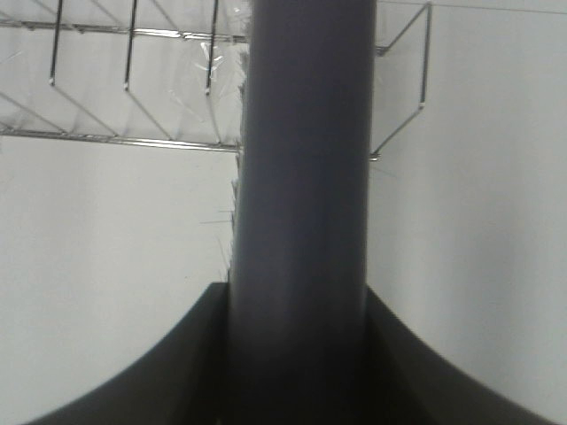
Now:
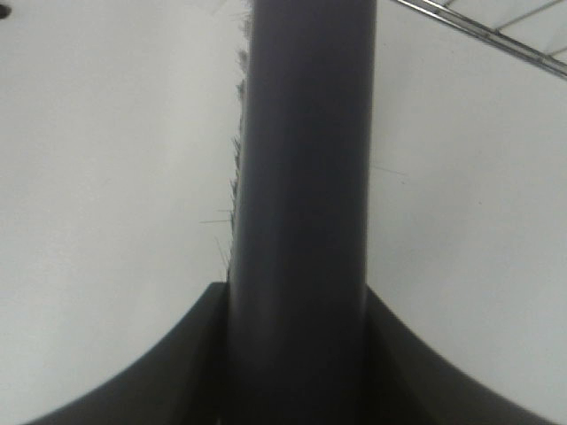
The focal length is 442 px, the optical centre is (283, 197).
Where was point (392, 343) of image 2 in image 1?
on the gripper
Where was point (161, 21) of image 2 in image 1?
out of view
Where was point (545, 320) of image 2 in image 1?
hidden
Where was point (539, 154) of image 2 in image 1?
hidden
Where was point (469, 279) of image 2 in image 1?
hidden
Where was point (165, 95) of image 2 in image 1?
out of view
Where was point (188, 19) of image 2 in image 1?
out of view
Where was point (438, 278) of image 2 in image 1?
hidden
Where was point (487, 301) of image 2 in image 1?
hidden
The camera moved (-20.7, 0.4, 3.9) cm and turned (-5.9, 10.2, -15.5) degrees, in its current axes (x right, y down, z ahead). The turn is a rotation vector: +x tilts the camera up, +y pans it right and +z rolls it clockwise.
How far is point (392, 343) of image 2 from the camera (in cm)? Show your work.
Same point in image 1: it moves with the camera, so can't triangulate
Estimated depth ≈ 8.5 cm
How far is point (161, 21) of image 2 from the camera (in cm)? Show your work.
Same point in image 1: out of view, so can't triangulate
Estimated depth ≈ 22.8 cm
